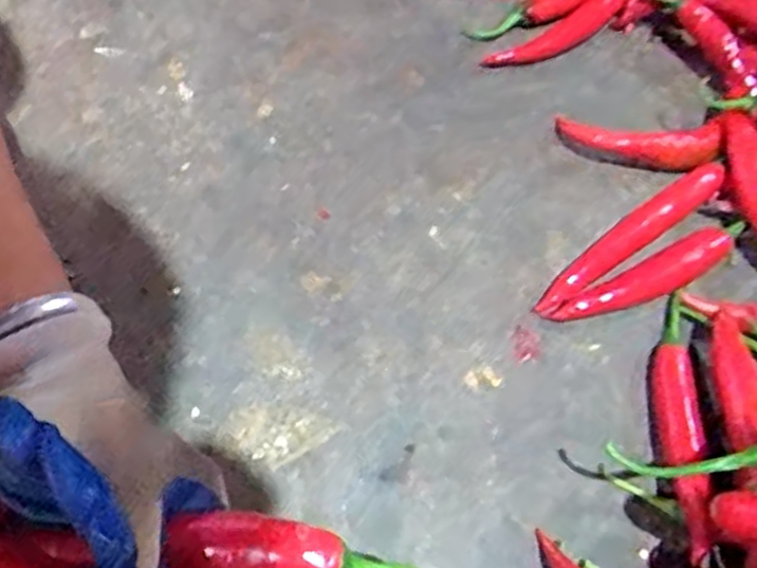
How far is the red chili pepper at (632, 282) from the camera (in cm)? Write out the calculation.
Opposite edges: (561, 322), (732, 229)
Real size ~ 10.1 cm
Size in pixels = sqrt((732 - 561)**2 + (322 - 229)**2) = 195 px
Focal length ~ 760 px
Depth = focal length * real size / size in pixels = 760 * 10.1 / 195 = 39.4 cm
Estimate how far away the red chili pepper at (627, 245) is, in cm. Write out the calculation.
Opposite edges: (534, 307), (724, 168)
Real size ~ 12.7 cm
Size in pixels = sqrt((724 - 534)**2 + (307 - 168)**2) = 235 px
Depth = focal length * real size / size in pixels = 760 * 12.7 / 235 = 41.1 cm
